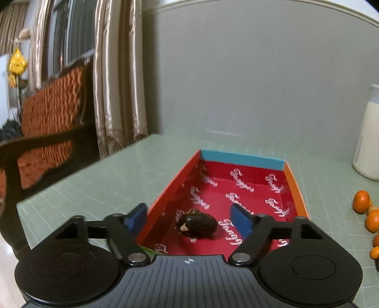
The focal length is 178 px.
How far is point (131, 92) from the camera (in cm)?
63.8
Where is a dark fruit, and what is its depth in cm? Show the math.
Position in the image: (196, 224)
Endpoints: (178, 217), (215, 232)
Apparent span = √((215 - 178)² + (232 - 217)²) = 40 px
Actual span ≈ 5.0 cm
Distance from the camera = focal length · actual span / apparent span = 178 · 5.0 / 40 = 22.2 cm
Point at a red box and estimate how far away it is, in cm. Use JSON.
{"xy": [241, 159], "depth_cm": 32.8}
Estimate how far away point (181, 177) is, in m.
0.266
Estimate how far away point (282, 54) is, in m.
0.430
